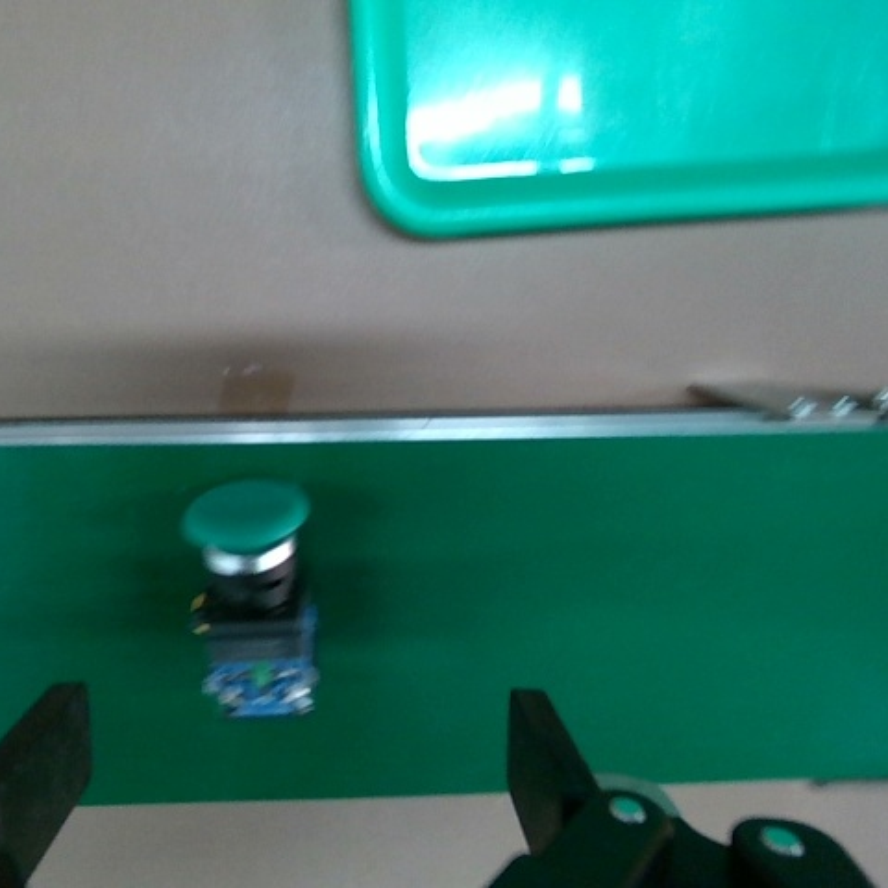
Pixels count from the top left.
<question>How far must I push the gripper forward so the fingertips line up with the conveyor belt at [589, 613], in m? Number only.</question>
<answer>0.098</answer>
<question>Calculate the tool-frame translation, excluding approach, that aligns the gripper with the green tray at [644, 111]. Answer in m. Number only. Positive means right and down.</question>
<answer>[0.129, -0.178]</answer>
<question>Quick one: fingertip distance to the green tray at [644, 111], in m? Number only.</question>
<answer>0.260</answer>
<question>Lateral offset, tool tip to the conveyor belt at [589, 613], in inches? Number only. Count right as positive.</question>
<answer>3.9</answer>
